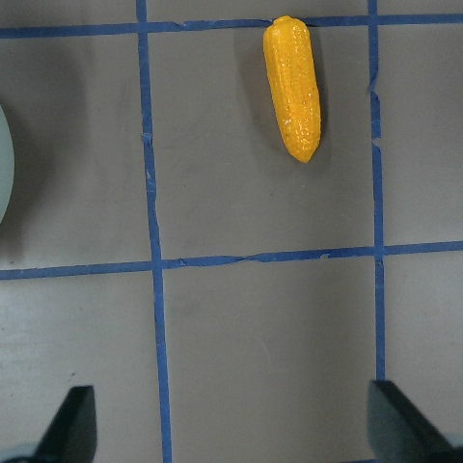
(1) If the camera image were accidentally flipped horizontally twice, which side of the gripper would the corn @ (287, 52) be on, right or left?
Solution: Right.
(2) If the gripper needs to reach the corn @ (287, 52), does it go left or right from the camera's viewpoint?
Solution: Right.
